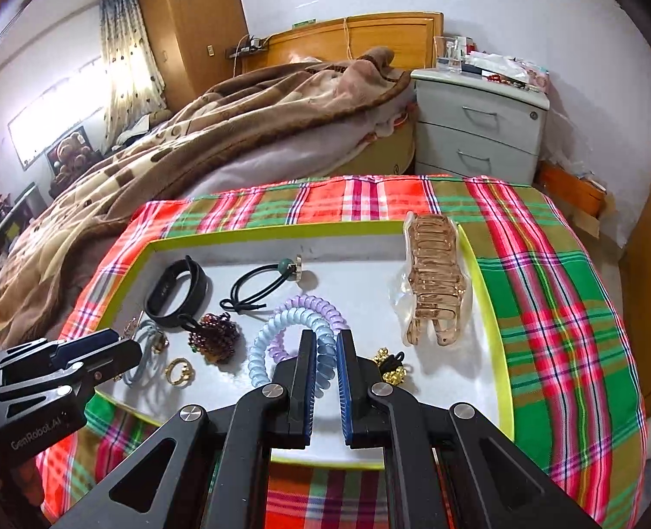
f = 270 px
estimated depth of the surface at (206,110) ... 965 millimeters
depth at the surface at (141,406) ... 134 millimeters
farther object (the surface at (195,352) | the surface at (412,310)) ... the surface at (195,352)
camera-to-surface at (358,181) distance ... 270 millimeters
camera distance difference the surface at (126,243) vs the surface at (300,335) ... 124 millimeters
